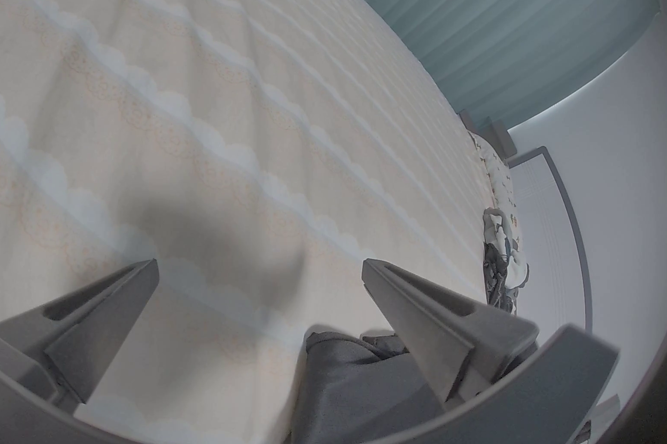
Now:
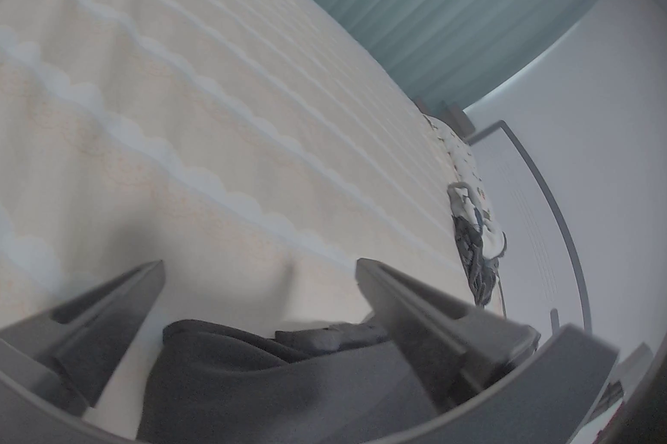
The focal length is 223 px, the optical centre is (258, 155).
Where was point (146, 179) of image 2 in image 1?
[291, 228]
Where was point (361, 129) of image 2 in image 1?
[420, 160]
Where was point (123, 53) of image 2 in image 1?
[255, 104]
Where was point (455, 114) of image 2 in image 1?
[499, 132]
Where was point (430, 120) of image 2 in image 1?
[474, 137]
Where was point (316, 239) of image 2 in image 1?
hidden
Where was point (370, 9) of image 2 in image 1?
[426, 16]
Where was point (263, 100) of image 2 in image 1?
[355, 144]
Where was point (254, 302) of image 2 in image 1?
[349, 314]
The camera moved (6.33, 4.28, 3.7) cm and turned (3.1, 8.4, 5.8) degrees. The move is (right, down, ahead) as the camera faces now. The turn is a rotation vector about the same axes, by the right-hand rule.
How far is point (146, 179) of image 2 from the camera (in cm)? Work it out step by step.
In image 1: (291, 228)
Lens distortion: too large to triangulate
Depth ≈ 10.7 cm
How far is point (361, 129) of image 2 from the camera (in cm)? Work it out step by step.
In image 1: (420, 160)
Lens distortion: too large to triangulate
Depth ≈ 32.6 cm
